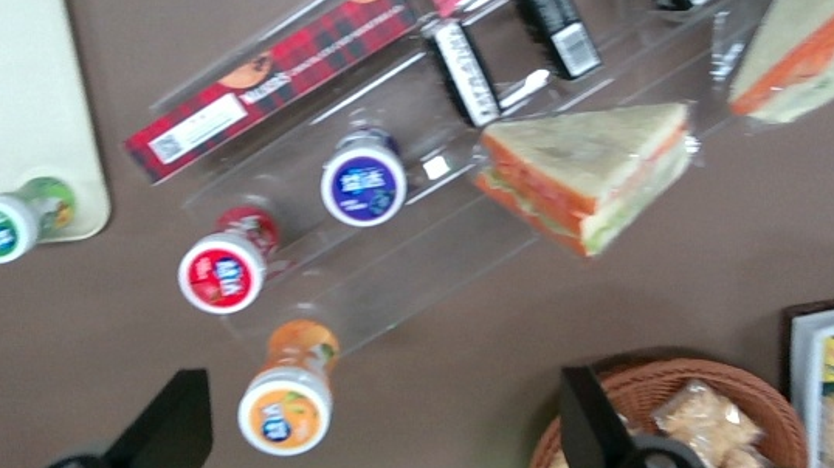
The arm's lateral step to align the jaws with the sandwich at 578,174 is 9.2 centimetres to the right.
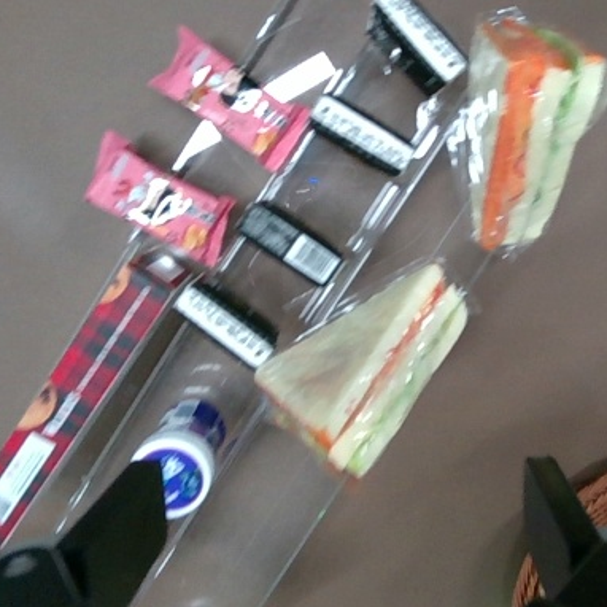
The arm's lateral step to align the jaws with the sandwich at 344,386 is 1.5 centimetres to the left.
